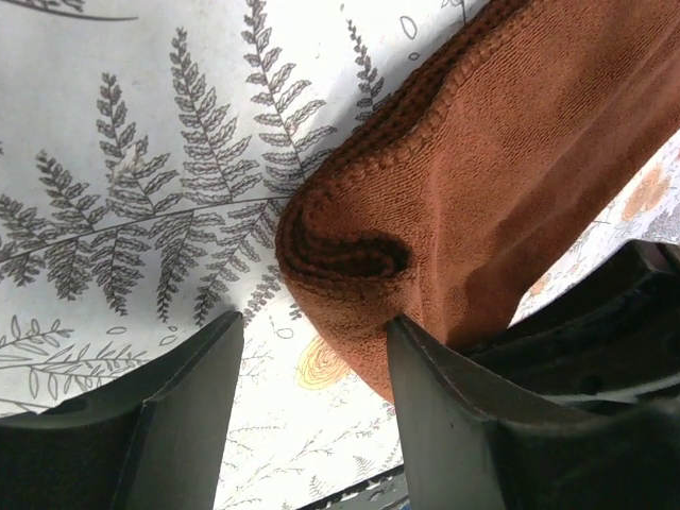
What's the depth of pixel column 581, row 164 in this frame? approx. 22.0cm
How far off is pixel column 383, row 73 from whoever took this picture? approx. 13.6cm
Let me know the depth of pixel column 345, row 339. approx. 14.9cm
camera to pixel column 554, row 410 distance pls approx. 7.2cm
Give the 3D distance separating pixel column 527, row 409 and pixel column 26, row 278. approx. 10.6cm
